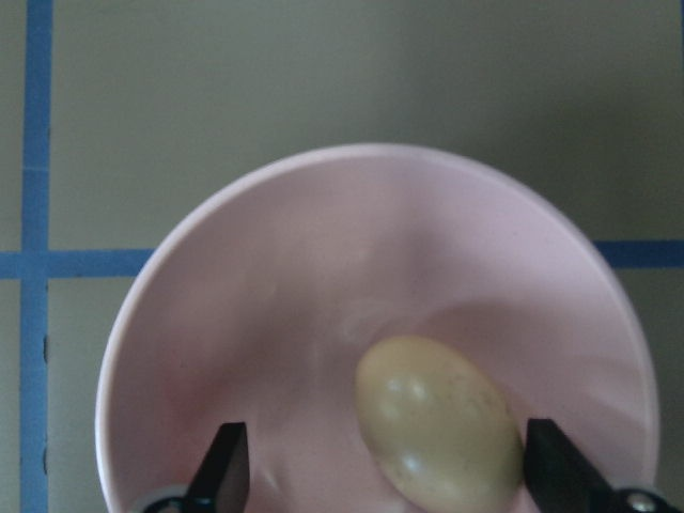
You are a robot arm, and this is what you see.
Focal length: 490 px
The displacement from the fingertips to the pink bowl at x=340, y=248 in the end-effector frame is 1.4 cm left, 6.1 cm up and 0.1 cm forward.
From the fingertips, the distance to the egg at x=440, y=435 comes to 2.8 cm.
